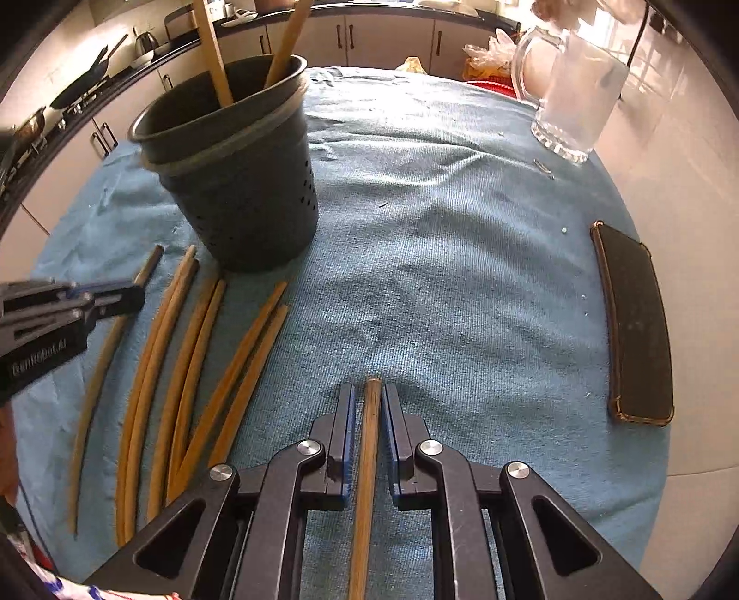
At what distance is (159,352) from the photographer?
13.3 centimetres

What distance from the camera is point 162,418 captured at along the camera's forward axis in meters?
0.117

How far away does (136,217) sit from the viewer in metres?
0.182

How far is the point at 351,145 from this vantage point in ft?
0.667

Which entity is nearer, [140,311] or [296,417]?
[296,417]

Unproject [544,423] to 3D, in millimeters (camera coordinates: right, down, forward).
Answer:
(96, 56, 122)

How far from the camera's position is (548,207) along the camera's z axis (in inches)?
7.18

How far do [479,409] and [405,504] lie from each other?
0.076 meters

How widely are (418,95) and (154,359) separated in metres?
0.367

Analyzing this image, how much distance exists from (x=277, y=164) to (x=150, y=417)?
0.150 meters

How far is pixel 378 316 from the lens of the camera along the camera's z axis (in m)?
0.146

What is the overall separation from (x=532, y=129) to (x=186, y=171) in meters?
0.355

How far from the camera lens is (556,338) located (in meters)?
0.140

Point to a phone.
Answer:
[640,323]

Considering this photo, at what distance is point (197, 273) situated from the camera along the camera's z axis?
158mm

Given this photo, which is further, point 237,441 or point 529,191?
point 529,191

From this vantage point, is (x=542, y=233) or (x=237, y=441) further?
(x=542, y=233)

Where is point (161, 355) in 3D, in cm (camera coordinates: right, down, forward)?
(-11.8, 2.1, 13.4)
